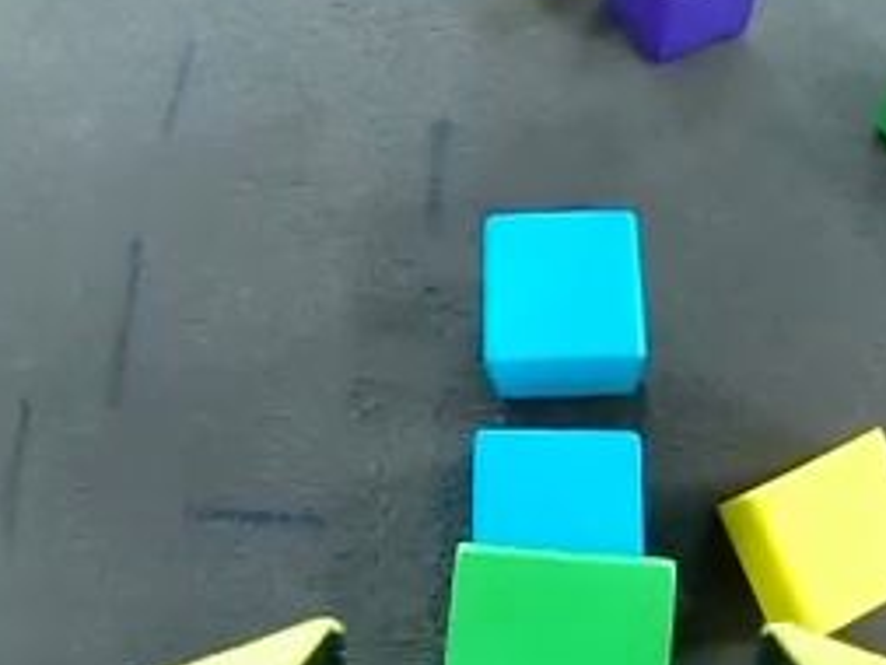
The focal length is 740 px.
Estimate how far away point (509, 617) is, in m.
0.096
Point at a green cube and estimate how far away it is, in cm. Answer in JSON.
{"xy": [558, 638], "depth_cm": 9.4}
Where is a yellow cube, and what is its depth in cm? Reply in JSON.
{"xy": [831, 537], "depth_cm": 12.5}
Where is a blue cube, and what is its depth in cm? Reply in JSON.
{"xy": [565, 288], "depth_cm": 14.0}
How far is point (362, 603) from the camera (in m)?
0.153
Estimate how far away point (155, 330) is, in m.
0.172
